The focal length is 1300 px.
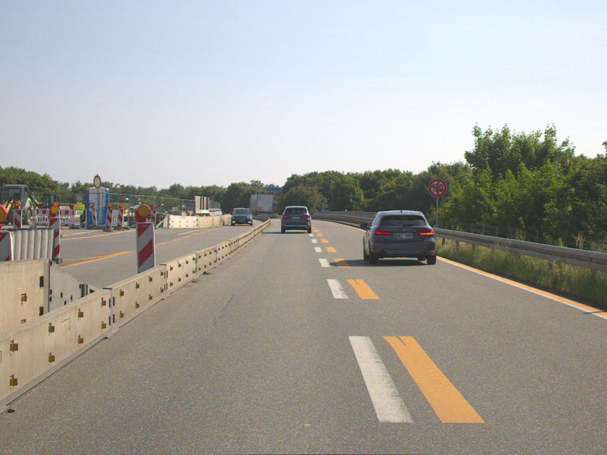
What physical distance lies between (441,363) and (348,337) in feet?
8.48

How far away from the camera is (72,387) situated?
1090cm

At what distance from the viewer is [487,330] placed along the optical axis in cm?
1609

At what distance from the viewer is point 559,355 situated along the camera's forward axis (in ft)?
44.5

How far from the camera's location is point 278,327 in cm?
1627

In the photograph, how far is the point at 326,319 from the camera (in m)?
17.5

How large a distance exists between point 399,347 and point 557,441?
5.60 m

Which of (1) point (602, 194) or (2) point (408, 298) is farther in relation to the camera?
(1) point (602, 194)

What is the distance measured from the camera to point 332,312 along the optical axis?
726 inches

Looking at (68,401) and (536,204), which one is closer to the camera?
(68,401)

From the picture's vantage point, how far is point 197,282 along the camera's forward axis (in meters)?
24.7

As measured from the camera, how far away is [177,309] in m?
18.9

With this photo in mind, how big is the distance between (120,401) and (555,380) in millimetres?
3959

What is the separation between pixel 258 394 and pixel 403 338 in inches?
186

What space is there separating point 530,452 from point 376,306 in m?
11.3

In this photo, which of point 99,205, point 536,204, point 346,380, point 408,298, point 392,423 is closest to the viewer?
point 392,423

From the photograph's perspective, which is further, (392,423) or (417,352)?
(417,352)

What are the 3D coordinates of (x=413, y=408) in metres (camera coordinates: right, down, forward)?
(0.84, 1.37, 9.93)

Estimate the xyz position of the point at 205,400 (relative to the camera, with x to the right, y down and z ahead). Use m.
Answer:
(-0.77, 1.36, 10.26)

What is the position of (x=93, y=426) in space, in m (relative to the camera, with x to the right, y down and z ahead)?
(-1.45, 1.38, 9.05)

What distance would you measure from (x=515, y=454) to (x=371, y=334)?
7.37 meters

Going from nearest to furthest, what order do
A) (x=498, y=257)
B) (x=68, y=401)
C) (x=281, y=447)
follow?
1. (x=281, y=447)
2. (x=68, y=401)
3. (x=498, y=257)

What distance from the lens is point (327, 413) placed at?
377 inches
